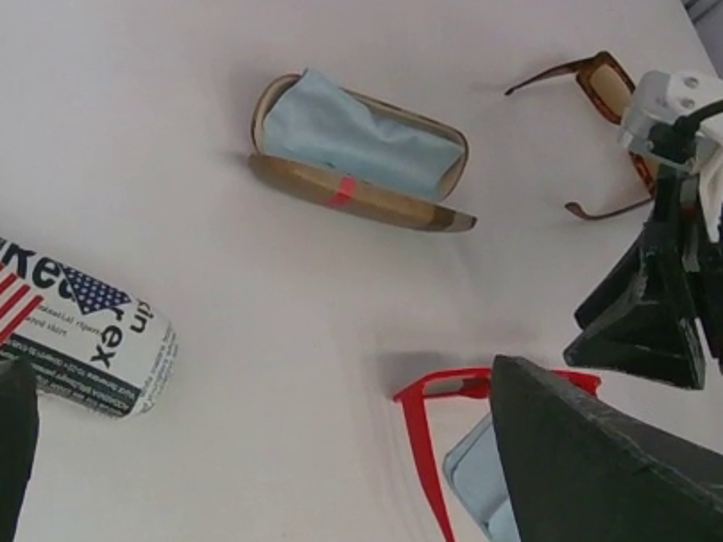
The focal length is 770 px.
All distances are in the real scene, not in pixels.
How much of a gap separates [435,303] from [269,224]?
5.10 inches

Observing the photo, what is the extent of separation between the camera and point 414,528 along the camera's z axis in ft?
1.480

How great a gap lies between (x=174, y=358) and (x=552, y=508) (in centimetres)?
29.2

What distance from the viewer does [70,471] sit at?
1.185 feet

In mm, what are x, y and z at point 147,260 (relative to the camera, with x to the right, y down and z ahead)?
(-124, -6, 435)

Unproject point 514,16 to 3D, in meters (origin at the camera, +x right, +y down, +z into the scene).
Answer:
(0.144, -0.243, 0.763)

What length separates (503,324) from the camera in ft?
1.859

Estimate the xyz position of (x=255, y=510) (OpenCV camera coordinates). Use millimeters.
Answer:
(-57, 127, 404)

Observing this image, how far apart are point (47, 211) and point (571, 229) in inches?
16.60

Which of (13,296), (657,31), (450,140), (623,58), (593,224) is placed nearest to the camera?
(13,296)

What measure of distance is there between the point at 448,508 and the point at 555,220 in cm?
27.9

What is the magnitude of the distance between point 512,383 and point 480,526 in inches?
14.33

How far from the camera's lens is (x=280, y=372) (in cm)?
44.9

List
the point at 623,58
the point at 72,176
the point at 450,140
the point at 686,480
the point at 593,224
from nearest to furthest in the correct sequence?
1. the point at 686,480
2. the point at 72,176
3. the point at 450,140
4. the point at 593,224
5. the point at 623,58

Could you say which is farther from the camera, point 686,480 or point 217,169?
point 217,169

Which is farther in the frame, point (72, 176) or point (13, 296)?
point (72, 176)

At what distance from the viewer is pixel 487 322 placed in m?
0.558

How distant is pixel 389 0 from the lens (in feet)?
2.192

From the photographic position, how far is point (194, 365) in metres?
0.422

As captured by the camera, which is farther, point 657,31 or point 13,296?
point 657,31

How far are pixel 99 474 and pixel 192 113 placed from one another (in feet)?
0.802

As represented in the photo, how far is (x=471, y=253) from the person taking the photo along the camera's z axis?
0.581m

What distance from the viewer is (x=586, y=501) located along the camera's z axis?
109mm
